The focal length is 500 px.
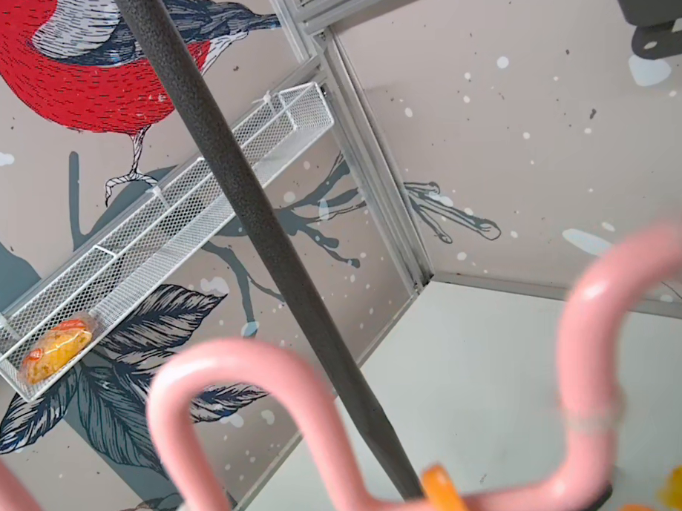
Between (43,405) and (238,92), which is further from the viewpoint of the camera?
(238,92)

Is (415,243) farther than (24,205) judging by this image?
Yes

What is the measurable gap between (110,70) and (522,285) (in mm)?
601

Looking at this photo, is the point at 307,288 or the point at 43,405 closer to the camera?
the point at 307,288

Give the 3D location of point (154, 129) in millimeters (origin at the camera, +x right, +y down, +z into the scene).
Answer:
(-229, -143, 593)

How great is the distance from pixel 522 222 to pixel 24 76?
2.063ft

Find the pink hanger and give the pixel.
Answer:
[229, 354]

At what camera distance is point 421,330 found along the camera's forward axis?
0.759 metres

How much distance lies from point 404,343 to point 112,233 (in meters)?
0.438

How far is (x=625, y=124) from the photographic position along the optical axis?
1.912 feet

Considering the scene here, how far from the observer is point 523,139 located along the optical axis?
2.161 ft

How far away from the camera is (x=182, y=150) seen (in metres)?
0.619

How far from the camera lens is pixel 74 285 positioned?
19.28 inches

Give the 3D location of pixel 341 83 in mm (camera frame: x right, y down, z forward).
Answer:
(-6, -224, 742)

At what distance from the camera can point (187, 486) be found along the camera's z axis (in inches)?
3.24

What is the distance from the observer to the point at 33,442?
51.4 centimetres

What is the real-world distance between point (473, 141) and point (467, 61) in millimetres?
99

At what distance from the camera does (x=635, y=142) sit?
58.7cm
